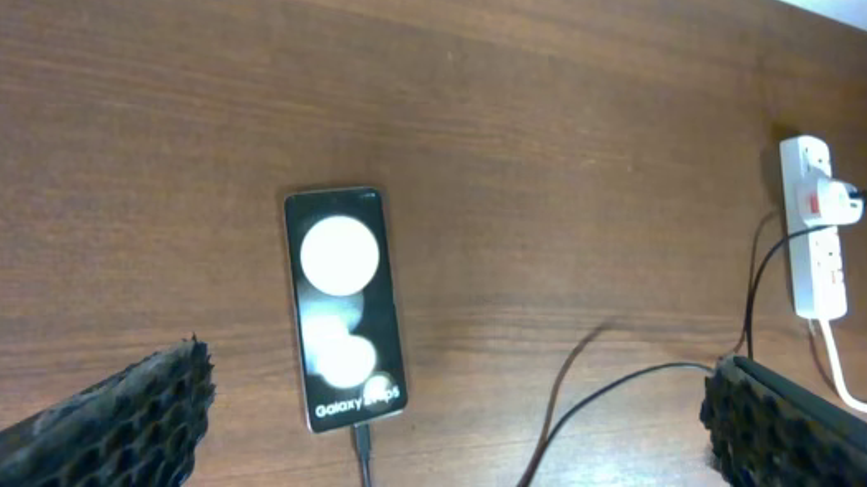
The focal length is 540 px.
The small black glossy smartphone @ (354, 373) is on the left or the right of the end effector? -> left
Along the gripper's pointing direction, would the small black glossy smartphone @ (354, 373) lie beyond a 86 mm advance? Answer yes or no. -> yes
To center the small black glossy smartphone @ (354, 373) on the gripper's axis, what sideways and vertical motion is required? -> left 82 mm / down 211 mm
